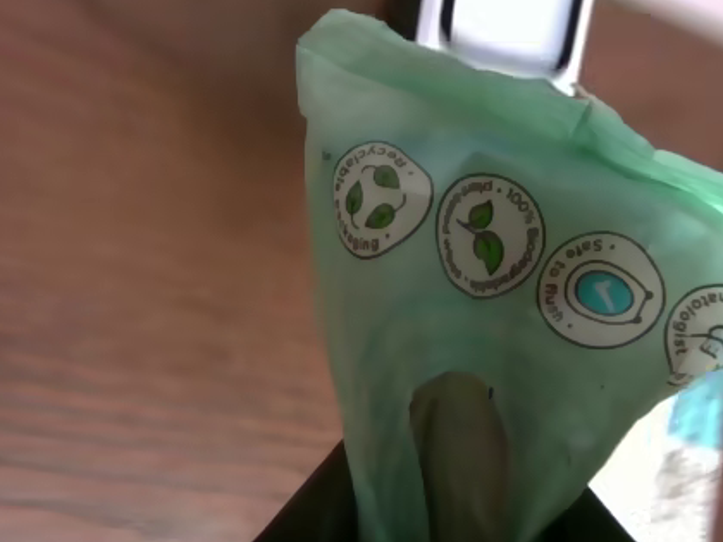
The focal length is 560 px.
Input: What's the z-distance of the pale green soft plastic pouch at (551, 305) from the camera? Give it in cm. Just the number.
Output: 7.7
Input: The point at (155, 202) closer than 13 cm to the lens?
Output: No.
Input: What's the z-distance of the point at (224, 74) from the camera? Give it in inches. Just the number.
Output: 11.3
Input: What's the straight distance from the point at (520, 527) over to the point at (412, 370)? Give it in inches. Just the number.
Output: 1.0
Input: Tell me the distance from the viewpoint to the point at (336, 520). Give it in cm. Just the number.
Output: 7.1
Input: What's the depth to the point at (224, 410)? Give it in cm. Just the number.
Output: 27.4
